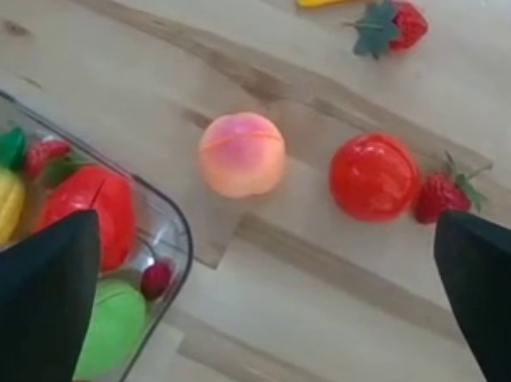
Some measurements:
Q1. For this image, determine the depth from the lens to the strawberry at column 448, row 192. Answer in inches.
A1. About 13.3 in from the camera.

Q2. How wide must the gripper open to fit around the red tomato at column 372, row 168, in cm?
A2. Around 5.2 cm, I'd say.

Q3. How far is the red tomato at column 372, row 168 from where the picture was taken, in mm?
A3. Estimated at 331 mm.

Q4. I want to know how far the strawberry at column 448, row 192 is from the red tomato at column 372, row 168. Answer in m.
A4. The distance is about 0.050 m.

